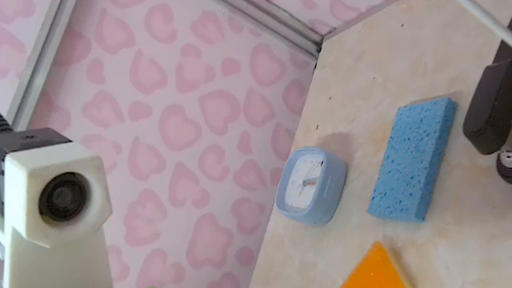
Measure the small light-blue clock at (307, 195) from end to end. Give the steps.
Physical span ~ 9.1 cm
Edge pixels: (300, 221), (322, 149)
Apparent span = sqrt((322 - 300)**2 + (221 - 149)**2) = 75 px
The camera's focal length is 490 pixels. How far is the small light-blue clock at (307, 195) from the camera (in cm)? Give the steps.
Depth = focal length * physical span / apparent span = 490 * 9.1 / 75 = 59.5 cm
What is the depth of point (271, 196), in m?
0.878
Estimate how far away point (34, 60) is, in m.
0.686
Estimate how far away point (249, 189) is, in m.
0.862
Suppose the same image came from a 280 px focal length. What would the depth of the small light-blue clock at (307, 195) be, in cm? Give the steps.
Depth = focal length * physical span / apparent span = 280 * 9.1 / 75 = 34.0 cm
